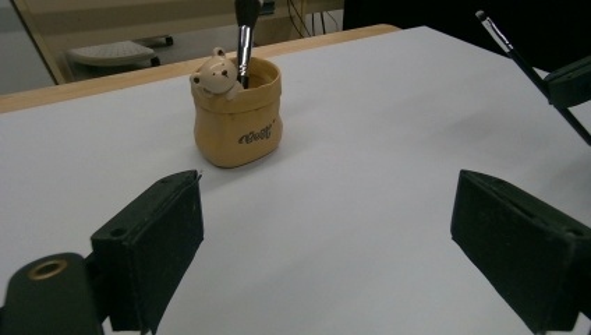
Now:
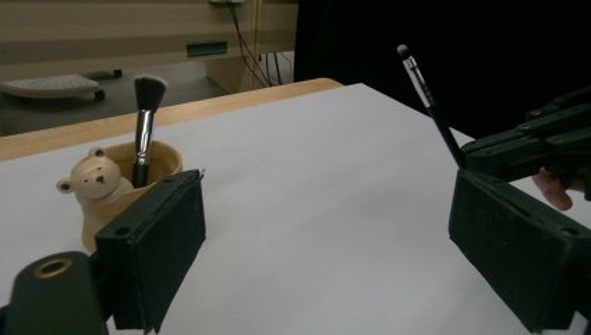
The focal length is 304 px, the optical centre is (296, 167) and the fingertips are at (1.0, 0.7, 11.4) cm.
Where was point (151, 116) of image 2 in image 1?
[250, 33]
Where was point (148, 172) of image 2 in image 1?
[248, 84]
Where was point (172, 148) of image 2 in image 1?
[270, 62]
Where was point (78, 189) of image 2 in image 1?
[206, 82]
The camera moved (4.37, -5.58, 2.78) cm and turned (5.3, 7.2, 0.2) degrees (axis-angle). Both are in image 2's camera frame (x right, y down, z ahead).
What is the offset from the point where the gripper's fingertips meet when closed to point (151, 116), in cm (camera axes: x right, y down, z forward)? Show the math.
In image 1: (250, 33)
Lens distortion: small
Without the rotation = (250, 33) rotated by (-5.3, -7.2, -0.2) degrees = (212, 63)
Shift in x = 212 - 151 = 61 px
Pixels from centre = 212 - 296 = -84 px
Depth = (focal length * move right - pixels from centre * move ahead) / shift = (304 * 4.37 - (-84) * 2.78) / 61 = (1328.48 - (-233.52)) / 61 = 1562 / 61 = 25.6 cm
Right of the camera = (x - centre x) * depth / focal length = (151 - 296) * 25.6 / 304 = -12.2 cm
Down from the camera = (y - centre y) * depth / focal length = (116 - 167) * 25.6 / 304 = -4.3 cm
Offset = (right, down, depth) - fingertips = (-12.2, -4.3, 25.6) - (1.0, 0.7, 11.4) = (-13.2, -5.0, 14.2) cm
If I closed now, would that point be between the fingertips? no
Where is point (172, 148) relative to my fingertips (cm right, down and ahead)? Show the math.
In image 1: (270, 62)
Lens distortion: small
Without the rotation = (270, 62) rotated by (-5.3, -7.2, -0.2) degrees = (232, 91)
Shift in x = 232 - 172 = 60 px
Pixels from centre = 232 - 296 = -64 px
Depth = (focal length * move right - pixels from centre * move ahead) / shift = (304 * 4.37 - (-64) * 2.78) / 60 = (1328.48 - (-177.92)) / 60 = 1506.4 / 60 = 25.1 cm
Right of the camera = (x - centre x) * depth / focal length = (172 - 296) * 25.1 / 304 = -10.2 cm
Down from the camera = (y - centre y) * depth / focal length = (148 - 167) * 25.1 / 304 = -1.6 cm
Offset = (right, down, depth) - fingertips = (-10.2, -1.6, 25.1) - (1.0, 0.7, 11.4) = (-11.2, -2.3, 13.7) cm
If I closed now, would that point be between the fingertips? no
